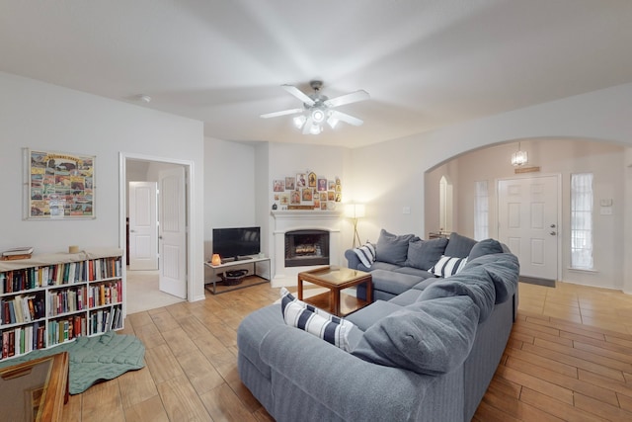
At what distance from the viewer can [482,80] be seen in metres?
2.48

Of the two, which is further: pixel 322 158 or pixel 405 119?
pixel 322 158

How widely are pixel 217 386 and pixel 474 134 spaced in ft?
13.6

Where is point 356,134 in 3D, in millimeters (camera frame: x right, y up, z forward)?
(686, 1272, 4270)

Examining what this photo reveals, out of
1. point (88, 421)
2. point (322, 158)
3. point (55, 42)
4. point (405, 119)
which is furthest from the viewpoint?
point (322, 158)

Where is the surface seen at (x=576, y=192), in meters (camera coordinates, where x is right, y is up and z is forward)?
(4.44, 0.32, 4.35)

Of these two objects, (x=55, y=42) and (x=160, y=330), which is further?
(x=160, y=330)

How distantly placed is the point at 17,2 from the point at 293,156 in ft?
11.5

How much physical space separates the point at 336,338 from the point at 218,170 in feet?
13.4

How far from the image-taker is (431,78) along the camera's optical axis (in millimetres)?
2449

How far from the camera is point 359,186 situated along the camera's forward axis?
5.14m

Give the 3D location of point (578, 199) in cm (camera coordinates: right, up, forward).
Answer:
(445, 20, 433)

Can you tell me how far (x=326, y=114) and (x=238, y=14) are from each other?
3.63 feet

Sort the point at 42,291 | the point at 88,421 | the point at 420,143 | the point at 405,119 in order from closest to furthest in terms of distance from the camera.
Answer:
the point at 88,421, the point at 42,291, the point at 405,119, the point at 420,143

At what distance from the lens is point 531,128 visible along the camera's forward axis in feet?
10.1

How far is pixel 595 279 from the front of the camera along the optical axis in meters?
4.13

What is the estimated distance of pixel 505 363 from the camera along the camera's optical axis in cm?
218

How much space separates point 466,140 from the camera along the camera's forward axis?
144 inches

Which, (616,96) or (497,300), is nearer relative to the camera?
(497,300)

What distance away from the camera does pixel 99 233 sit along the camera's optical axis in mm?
2863

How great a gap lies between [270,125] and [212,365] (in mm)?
3004

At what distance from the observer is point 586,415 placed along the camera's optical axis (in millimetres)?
1635

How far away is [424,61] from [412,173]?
2349mm
